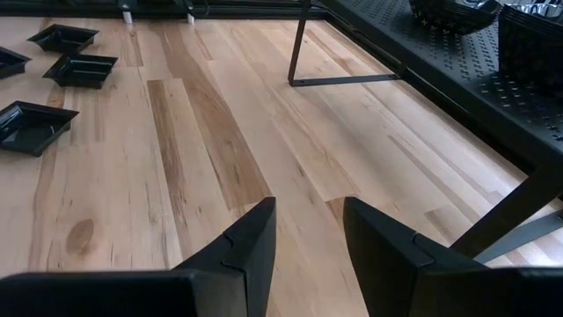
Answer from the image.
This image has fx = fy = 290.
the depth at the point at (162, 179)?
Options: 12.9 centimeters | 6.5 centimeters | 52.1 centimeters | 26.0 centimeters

26.0 centimeters

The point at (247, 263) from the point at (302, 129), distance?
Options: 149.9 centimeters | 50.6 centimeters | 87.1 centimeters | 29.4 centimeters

29.4 centimeters

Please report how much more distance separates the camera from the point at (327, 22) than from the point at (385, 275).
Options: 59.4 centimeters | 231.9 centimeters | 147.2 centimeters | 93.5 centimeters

59.4 centimeters

